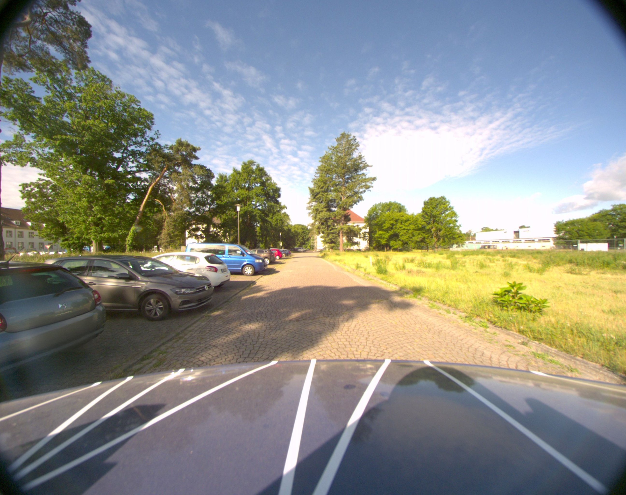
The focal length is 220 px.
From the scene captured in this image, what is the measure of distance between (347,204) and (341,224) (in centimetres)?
1017

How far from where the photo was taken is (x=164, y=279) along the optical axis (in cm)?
567

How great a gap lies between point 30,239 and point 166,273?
120 metres

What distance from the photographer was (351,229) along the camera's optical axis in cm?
4878

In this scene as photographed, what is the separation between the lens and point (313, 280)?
37.3 ft

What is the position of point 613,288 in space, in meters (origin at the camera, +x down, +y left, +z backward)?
(1.40, -10.94, -8.02)

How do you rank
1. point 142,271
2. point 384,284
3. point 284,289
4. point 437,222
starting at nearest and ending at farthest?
1. point 142,271
2. point 284,289
3. point 384,284
4. point 437,222

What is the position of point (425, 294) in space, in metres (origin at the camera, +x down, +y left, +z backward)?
(1.50, -3.76, -7.46)

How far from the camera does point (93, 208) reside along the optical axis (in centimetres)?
3027

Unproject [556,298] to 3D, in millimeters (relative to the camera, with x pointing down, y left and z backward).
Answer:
(1445, -7254, -6574)

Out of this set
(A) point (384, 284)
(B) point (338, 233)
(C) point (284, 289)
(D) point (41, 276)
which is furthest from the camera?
(B) point (338, 233)

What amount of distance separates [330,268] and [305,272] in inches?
144

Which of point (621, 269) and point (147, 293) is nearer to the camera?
point (147, 293)

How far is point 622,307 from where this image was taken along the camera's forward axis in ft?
19.2

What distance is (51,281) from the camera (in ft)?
10.4

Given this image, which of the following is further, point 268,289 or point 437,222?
point 437,222

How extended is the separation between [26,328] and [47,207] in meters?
69.0

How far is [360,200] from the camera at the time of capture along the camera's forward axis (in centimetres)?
5789

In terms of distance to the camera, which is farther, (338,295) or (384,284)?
(384,284)

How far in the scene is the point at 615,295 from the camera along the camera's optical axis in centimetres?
689

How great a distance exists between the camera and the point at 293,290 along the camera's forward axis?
880 cm

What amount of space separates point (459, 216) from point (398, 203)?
36502mm

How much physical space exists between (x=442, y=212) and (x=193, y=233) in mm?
50009
